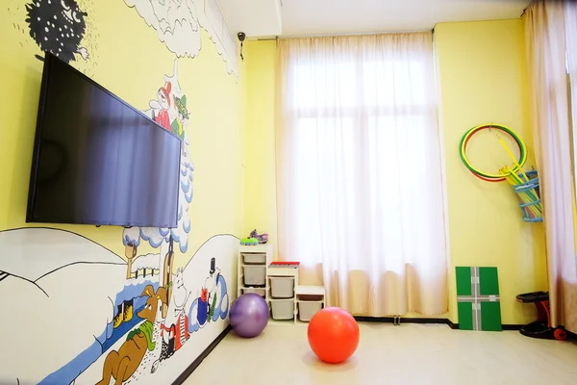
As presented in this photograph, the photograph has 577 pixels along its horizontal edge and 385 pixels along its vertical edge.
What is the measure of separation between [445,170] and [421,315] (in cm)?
160

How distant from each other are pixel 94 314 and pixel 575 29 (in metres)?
4.14

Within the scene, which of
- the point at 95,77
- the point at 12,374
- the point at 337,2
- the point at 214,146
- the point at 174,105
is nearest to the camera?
the point at 12,374

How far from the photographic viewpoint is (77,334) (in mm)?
1137

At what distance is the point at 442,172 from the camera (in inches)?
130

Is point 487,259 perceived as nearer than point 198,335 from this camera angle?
No

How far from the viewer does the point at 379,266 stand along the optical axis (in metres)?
3.18

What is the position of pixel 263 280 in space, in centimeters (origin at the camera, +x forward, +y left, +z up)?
(313, 27, -94)

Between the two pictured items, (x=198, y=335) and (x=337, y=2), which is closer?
(x=198, y=335)

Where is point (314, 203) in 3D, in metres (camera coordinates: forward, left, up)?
(3.36, -0.30, -0.13)

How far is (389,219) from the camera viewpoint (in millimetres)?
3252

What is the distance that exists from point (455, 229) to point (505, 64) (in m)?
1.96

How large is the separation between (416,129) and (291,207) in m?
1.70

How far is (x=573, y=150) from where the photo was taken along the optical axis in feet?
8.74

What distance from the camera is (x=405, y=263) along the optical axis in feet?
10.5

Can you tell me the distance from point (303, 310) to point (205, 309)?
113cm

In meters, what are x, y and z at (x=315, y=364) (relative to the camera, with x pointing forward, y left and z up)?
(2.21, -0.21, -1.30)

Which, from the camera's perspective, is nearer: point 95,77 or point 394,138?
point 95,77

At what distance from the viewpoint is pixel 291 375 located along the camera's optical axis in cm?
205

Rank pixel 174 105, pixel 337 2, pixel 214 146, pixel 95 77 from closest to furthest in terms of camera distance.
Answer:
pixel 95 77
pixel 174 105
pixel 214 146
pixel 337 2

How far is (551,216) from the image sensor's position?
2.74 metres

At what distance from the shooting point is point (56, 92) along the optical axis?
3.18 feet

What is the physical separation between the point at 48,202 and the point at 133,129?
1.75 ft
